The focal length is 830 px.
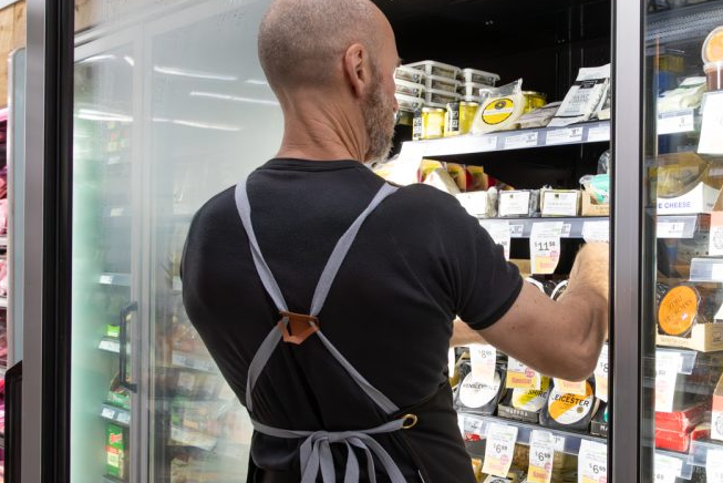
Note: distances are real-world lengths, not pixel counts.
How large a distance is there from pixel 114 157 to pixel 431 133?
92 centimetres

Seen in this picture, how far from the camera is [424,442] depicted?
53.7 inches

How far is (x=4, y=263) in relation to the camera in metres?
4.66

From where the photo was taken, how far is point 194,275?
1431mm

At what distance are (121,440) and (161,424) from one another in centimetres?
41

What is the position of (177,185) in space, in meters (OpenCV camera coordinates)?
(-0.50, -0.15, 2.36)

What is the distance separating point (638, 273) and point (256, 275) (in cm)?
71

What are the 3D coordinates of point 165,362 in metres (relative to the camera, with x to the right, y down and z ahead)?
(-0.54, 0.34, 2.42)

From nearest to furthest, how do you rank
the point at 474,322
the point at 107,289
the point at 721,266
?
1. the point at 474,322
2. the point at 721,266
3. the point at 107,289

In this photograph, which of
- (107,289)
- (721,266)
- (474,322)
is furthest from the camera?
(107,289)

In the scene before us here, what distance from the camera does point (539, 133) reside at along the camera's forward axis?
2145mm

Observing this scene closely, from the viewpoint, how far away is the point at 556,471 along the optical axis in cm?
249

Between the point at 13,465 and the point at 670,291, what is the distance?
4.96ft

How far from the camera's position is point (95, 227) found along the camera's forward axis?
240cm

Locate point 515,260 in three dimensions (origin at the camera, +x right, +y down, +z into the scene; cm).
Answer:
(51, 6, 269)

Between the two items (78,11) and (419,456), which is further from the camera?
(78,11)

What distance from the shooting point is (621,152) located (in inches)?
60.6

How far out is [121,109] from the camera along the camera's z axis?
226 cm

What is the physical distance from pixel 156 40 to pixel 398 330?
1.30 m

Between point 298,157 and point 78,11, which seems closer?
point 298,157

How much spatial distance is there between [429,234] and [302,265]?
202 mm

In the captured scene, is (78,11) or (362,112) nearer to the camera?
(362,112)

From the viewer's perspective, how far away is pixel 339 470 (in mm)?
1342
